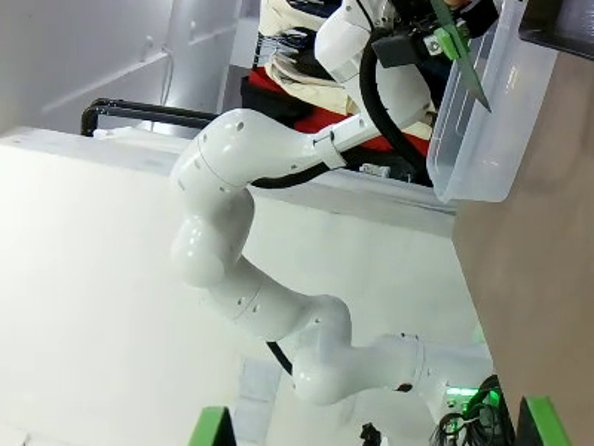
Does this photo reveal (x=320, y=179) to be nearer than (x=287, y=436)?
Yes

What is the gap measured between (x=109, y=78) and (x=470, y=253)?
117.92 inches

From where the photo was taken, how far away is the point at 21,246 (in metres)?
2.337

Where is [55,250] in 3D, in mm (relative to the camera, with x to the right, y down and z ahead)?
(-1129, 110, 2331)

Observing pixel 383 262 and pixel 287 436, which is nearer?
pixel 383 262

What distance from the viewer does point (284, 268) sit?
2155 mm

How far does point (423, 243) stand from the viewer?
6.754 feet

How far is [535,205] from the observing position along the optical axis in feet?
2.201

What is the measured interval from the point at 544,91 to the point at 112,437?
3016 millimetres

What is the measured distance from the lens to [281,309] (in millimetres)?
952

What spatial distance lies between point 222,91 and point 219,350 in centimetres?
480.0

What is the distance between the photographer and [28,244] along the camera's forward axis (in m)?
2.333

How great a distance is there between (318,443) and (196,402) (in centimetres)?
68.9

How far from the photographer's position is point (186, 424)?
107.94 inches

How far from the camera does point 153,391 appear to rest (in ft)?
8.709

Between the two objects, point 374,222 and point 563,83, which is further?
point 374,222

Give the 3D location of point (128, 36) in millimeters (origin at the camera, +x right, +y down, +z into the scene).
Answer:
(-1162, -1261, 3382)

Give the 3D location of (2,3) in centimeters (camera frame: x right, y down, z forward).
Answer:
(-124.0, -91.0, 186.4)

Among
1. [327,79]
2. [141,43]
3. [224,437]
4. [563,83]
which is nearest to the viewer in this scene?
[224,437]

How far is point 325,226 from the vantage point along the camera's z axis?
6.796 feet

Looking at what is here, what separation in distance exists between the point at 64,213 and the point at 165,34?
2.429 meters

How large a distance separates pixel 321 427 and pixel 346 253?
1087 millimetres

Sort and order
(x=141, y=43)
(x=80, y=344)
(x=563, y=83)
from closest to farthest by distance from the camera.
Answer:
(x=563, y=83)
(x=80, y=344)
(x=141, y=43)
